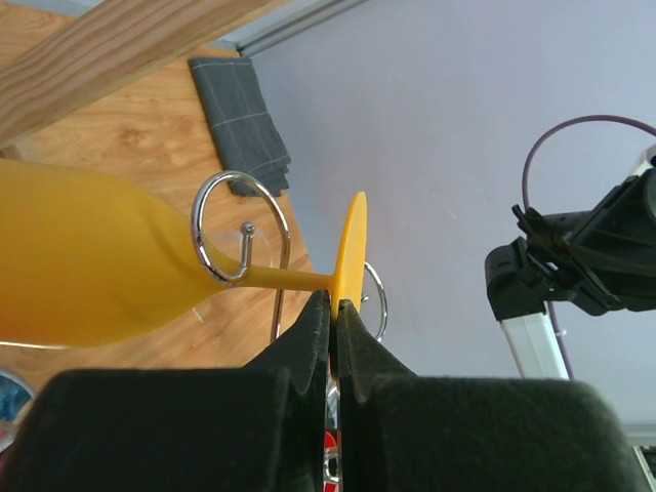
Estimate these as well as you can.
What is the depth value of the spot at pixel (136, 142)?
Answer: Close to 21.1 inches.
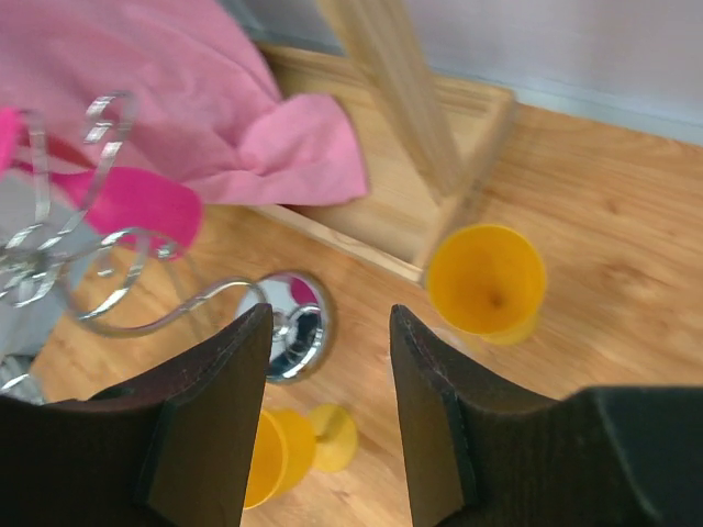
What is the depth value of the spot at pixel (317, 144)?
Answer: Close to 23.0 inches.
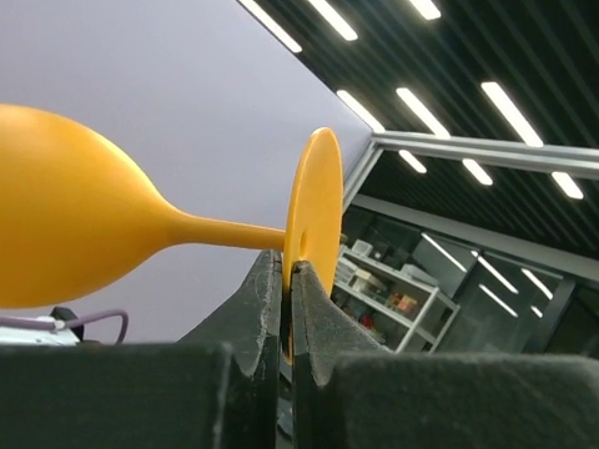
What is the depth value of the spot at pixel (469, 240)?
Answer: Close to 202.1 inches.
